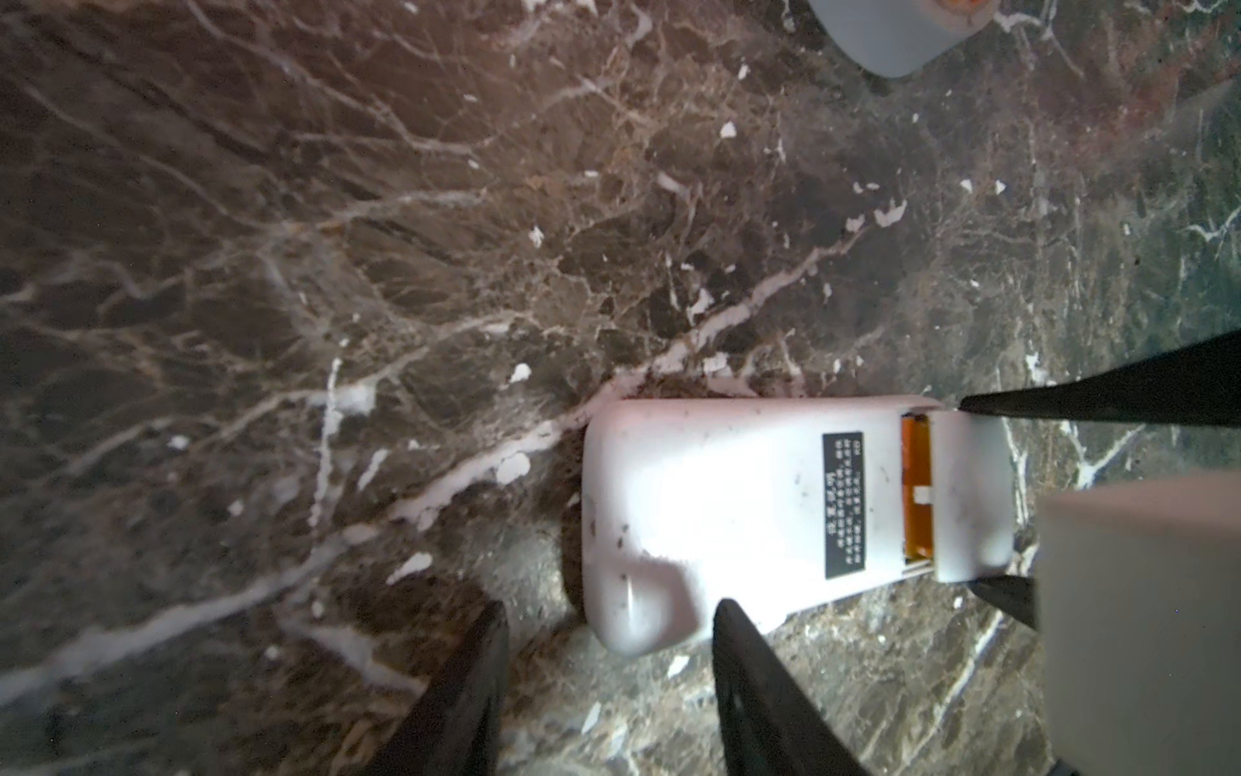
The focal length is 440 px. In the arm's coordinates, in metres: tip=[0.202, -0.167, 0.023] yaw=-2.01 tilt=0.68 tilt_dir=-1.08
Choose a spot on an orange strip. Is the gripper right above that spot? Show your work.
Orange strip: at (916, 496)
Spot straight below the gripper: (603, 626)
Offset right in the image ≈ 0.104 m
Offset up in the image ≈ 0.018 m
Image right, in the arm's axes = (cos(yaw), sin(yaw)) = (cos(-2.01), sin(-2.01)) = (-0.425, -0.905)
Image up, in the arm's axes = (-sin(yaw), cos(yaw)) = (0.905, -0.425)
Move = offset right × image right + offset up × image up = 0.104 × (-0.425, -0.905) + 0.018 × (0.905, -0.425) = (-0.028, -0.102) m
Goal = tip + move = (0.202, -0.167) + (-0.028, -0.102) = (0.174, -0.269) m
Length of the move = √((-0.028)² + (-0.102)²) = 0.106 m
Lined up (within 0.02 m)? 0.106 ≥ 0.02, so no
